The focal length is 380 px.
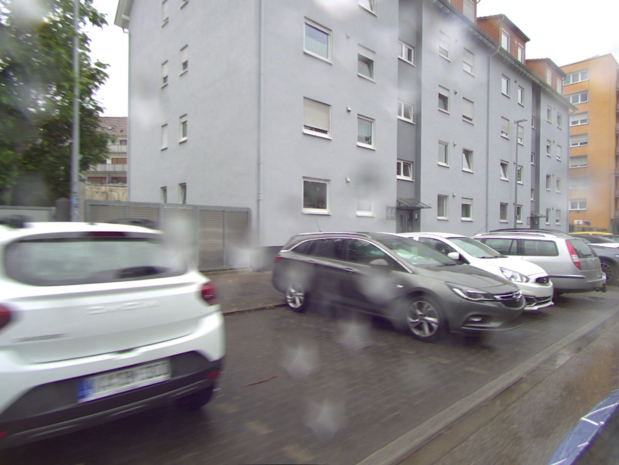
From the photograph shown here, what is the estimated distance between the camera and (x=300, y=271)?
23.9 ft

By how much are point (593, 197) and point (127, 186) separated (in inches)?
2237

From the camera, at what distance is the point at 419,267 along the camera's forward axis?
562 cm

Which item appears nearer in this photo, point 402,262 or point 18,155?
point 402,262

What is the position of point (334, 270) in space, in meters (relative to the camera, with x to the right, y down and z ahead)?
(0.43, 0.63, 6.67)

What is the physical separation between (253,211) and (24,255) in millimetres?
9987

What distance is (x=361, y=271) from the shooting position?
247 inches

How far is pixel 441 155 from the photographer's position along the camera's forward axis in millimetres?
22177

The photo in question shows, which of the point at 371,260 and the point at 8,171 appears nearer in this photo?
the point at 371,260

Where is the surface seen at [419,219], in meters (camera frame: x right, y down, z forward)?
(5.37, -0.64, 19.21)

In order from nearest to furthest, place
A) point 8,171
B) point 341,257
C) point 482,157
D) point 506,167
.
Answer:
point 341,257
point 8,171
point 482,157
point 506,167

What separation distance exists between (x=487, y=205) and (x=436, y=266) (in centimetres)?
2084

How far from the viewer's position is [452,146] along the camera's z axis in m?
21.1

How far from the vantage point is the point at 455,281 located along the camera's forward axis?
5295 millimetres

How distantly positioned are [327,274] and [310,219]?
23.7ft

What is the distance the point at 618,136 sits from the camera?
53.0m

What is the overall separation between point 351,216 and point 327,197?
1.44 m

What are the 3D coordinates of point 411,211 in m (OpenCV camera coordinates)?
(5.07, -1.01, 19.54)

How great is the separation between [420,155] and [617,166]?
4879 cm

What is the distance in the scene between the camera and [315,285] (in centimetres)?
695

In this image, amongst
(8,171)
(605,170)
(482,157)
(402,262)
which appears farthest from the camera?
(605,170)

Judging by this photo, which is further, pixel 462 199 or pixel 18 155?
pixel 462 199

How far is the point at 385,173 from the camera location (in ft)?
55.6
